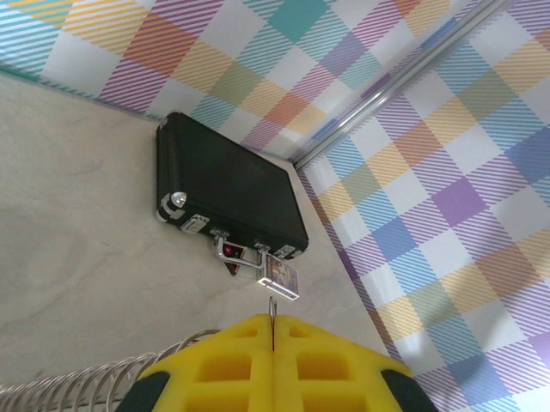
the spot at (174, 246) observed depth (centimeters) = 49
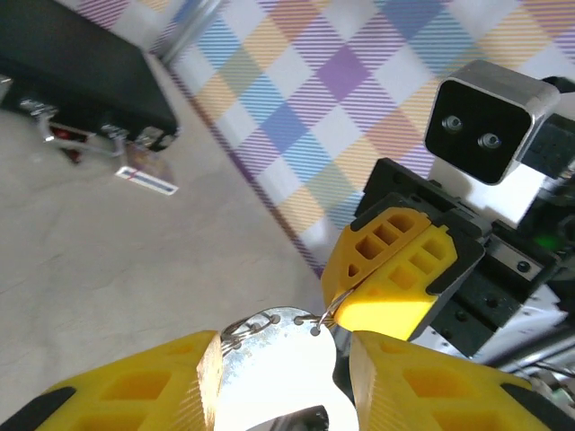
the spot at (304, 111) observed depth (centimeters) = 80
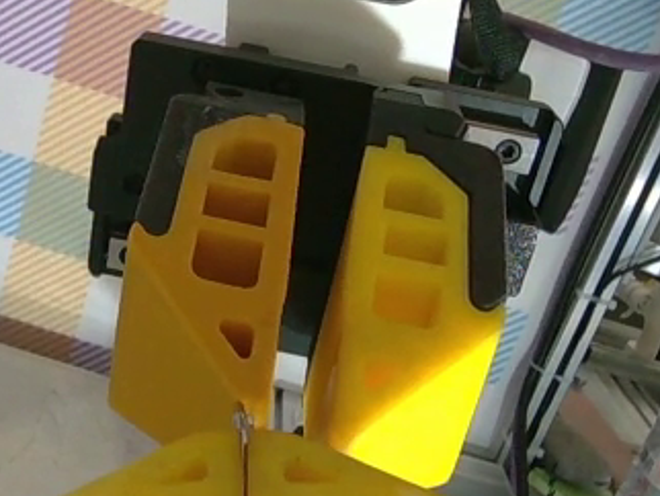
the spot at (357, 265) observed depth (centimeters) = 13
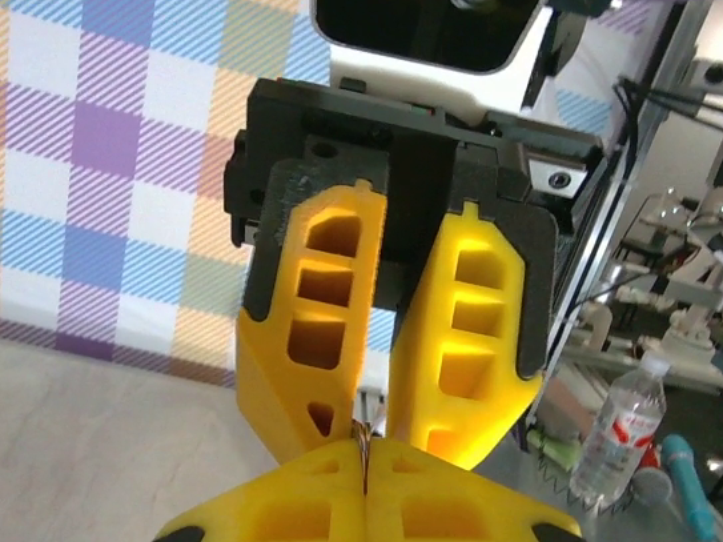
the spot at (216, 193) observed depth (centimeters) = 74
